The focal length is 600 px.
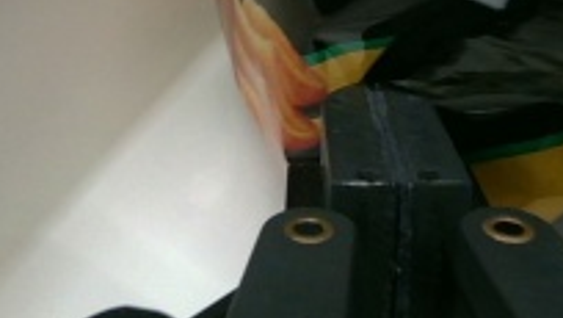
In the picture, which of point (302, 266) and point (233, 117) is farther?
point (233, 117)

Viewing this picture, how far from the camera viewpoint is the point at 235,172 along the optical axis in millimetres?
197

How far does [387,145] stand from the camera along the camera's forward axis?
86 millimetres

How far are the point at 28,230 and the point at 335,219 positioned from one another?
0.143 m

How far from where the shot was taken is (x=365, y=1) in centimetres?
8.8

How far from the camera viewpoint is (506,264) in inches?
2.52

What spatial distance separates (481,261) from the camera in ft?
0.213

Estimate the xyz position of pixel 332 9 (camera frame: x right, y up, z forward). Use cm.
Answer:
(0.8, 2.3, 9.1)

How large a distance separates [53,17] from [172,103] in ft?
0.194

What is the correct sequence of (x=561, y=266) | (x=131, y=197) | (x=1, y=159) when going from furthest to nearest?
(x=131, y=197) → (x=1, y=159) → (x=561, y=266)

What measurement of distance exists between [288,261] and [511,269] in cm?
2.4

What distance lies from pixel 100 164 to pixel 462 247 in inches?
6.15

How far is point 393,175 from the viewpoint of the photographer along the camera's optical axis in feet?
0.259

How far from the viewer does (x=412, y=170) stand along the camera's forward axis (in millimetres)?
80

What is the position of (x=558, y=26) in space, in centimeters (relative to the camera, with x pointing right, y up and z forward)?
(4.3, 2.0, 8.9)

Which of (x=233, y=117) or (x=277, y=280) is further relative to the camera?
(x=233, y=117)

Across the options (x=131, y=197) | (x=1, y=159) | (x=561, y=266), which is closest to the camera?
(x=561, y=266)

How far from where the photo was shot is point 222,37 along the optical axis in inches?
9.05

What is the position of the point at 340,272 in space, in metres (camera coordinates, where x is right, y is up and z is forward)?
(0.006, -0.012, 0.064)

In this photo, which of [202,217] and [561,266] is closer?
[561,266]

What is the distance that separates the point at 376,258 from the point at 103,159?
0.470 feet

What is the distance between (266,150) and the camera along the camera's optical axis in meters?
0.200
